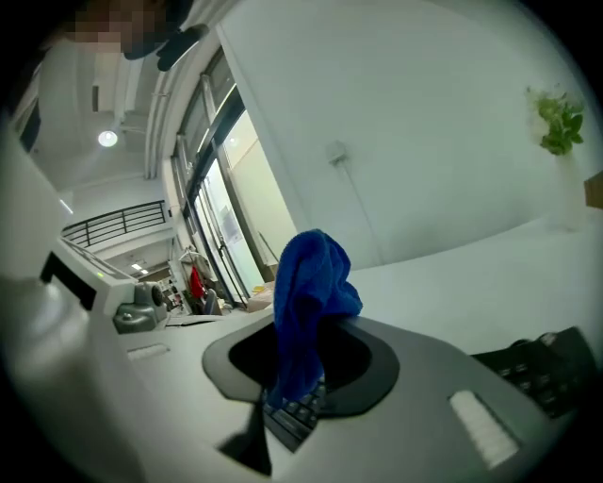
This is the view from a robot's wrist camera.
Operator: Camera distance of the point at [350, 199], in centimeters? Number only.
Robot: 59.8
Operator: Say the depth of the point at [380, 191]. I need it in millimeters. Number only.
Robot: 520
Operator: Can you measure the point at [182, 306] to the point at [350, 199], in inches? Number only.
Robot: 178.4
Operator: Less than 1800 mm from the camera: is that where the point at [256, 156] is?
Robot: Yep
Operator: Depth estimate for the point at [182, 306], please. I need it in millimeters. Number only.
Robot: 2883
